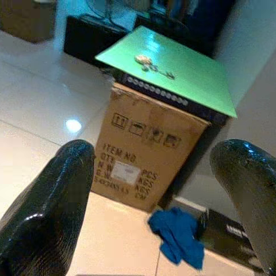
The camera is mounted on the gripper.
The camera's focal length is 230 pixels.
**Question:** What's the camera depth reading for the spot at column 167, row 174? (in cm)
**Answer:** 83.5

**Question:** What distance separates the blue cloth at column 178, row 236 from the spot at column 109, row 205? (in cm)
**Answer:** 29.8

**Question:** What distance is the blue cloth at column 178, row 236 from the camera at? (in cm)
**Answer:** 89.8

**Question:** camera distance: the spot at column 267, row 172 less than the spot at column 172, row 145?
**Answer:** yes

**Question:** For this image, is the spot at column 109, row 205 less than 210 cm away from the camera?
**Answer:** yes

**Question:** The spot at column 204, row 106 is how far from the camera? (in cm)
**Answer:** 68.2

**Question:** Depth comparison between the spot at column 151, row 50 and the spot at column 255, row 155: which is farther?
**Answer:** spot at column 151, row 50

